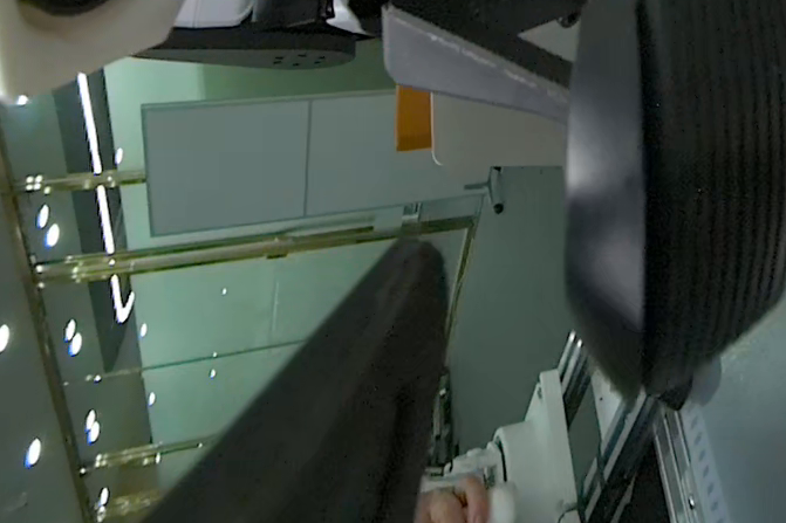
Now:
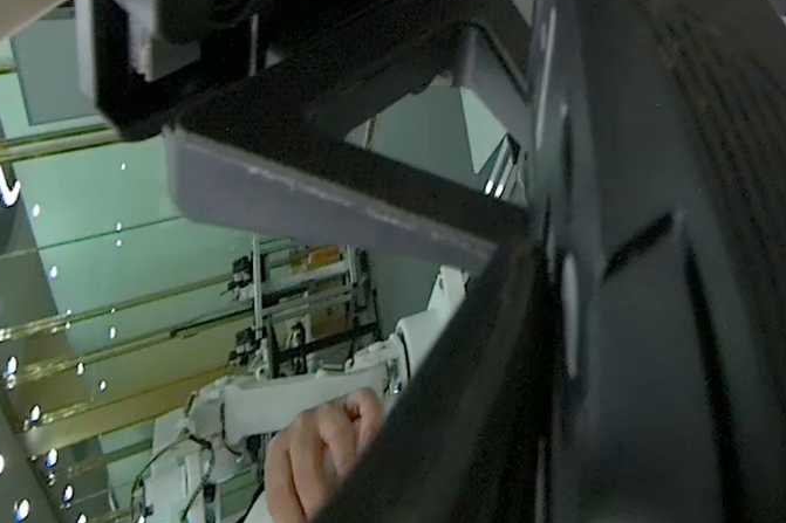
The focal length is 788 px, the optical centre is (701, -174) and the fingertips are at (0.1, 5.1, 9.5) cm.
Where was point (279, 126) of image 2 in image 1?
[454, 12]
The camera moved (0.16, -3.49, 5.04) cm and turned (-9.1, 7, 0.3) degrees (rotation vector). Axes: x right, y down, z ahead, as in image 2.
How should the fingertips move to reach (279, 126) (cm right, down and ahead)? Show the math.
In image 1: (454, 12)
Lens distortion: small
With the camera's turn undone = (454, 12) rotated by (9.1, -7, -0.3) degrees = (352, -109)
Shift in y = -109 - 126 = -235 px
Pixels from centre = -109 - (-174) = 65 px
Depth = (focal length * move down - pixels from centre * move ahead) / shift = (788 * (-3.49) - 65 * 5.04) / (-235) = (-2750.12 - 327.6) / (-235) = -3077.72 / (-235) = 13.1 cm
Right of the camera ~ -7.0 cm
Down from the camera ~ 4.7 cm
Offset = (right, down, depth) - fingertips = (-7.0, 4.7, 13.1) - (0.1, 5.1, 9.5) = (-7.1, -0.4, 3.6) cm
Between the fingers? no
